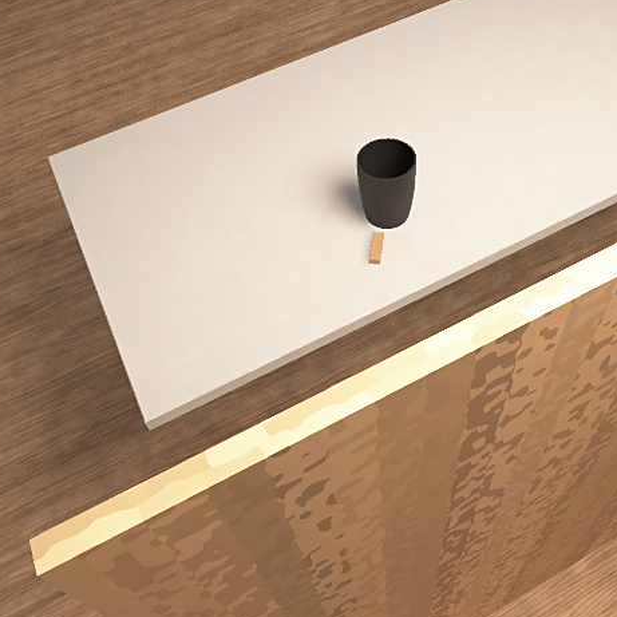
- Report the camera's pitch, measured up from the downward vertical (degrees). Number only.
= 34
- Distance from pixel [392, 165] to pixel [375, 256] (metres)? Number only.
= 0.162
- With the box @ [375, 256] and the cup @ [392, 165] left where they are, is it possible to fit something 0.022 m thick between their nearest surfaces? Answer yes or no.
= No.
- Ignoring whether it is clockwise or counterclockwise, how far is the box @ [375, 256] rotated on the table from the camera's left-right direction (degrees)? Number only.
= 80
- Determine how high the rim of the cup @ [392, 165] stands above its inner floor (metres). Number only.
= 0.122
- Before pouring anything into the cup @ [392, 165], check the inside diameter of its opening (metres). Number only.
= 0.088
